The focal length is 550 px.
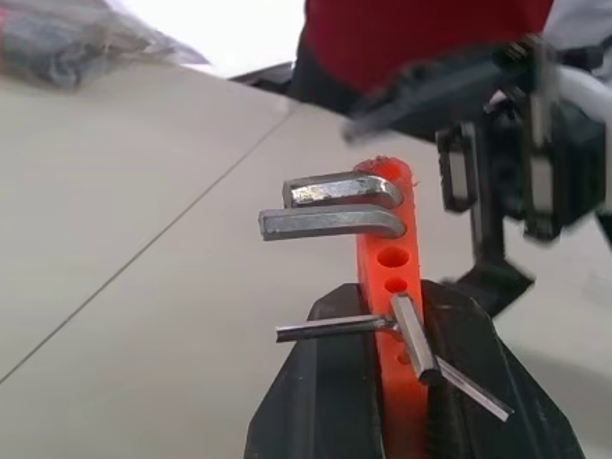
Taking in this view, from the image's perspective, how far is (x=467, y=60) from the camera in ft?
0.580

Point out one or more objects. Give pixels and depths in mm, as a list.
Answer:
- holder (389, 262): 83 mm

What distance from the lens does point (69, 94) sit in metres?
0.566

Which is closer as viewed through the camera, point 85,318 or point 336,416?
point 336,416

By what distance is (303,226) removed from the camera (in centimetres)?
7.7

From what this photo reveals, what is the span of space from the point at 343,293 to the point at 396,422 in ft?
0.077

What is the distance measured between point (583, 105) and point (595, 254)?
0.423m

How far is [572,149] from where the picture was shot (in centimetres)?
17.9

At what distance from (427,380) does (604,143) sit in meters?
0.152

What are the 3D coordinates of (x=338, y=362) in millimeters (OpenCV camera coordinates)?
(4, 17, 69)

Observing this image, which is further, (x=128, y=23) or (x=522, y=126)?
(x=128, y=23)

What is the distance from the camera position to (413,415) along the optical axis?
0.071 m

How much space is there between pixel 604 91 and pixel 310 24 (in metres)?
0.714

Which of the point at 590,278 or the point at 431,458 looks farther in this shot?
the point at 590,278

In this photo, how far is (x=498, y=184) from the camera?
203 mm

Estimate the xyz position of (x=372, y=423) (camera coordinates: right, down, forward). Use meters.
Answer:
(0.008, 0.022, 0.061)

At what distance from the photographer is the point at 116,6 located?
0.747m

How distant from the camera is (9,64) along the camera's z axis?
547 millimetres
